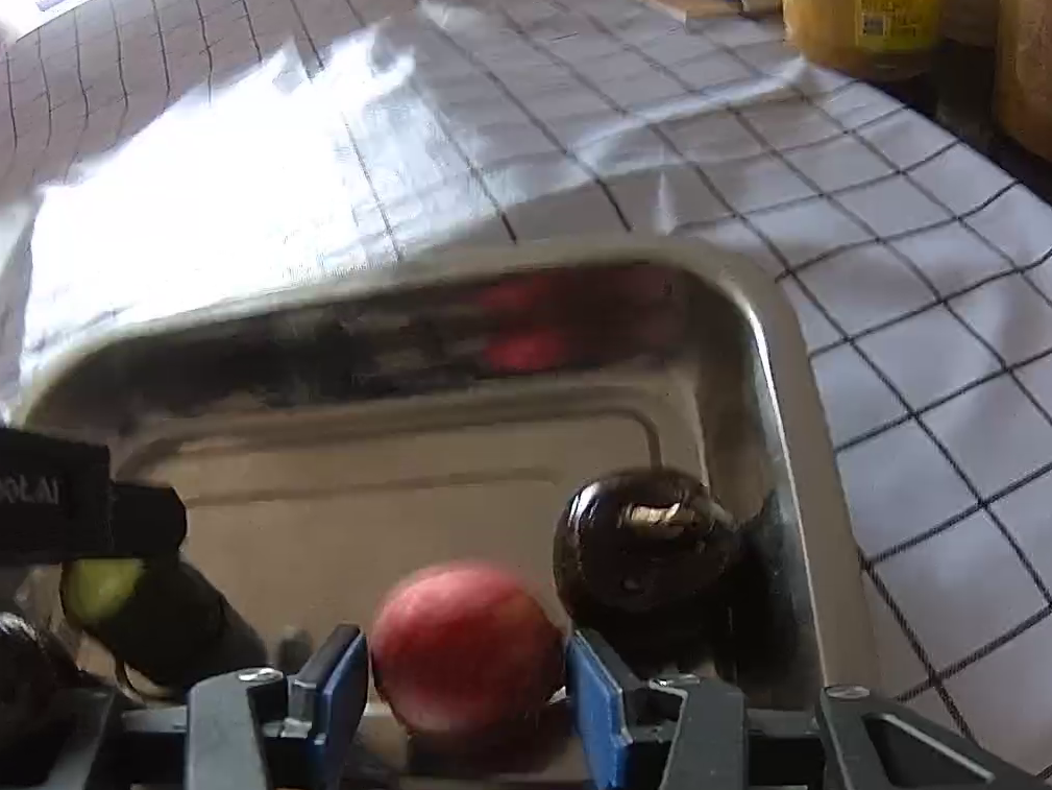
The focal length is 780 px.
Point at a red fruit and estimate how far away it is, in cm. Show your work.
Pixel: (466, 656)
Edges: (386, 699), (541, 605)
Size in the image = √((541 − 386)² + (699 − 605)²) = 181 px
True size ≈ 3.2 cm
Depth = focal length × true size / size in the image = 780 × 3.2 / 181 = 13.8 cm
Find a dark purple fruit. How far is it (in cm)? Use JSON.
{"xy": [643, 542], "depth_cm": 16.1}
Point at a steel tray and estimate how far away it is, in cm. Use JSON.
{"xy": [784, 354], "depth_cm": 17.6}
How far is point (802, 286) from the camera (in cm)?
23.7
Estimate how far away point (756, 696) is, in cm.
15.4
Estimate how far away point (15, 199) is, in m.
0.489
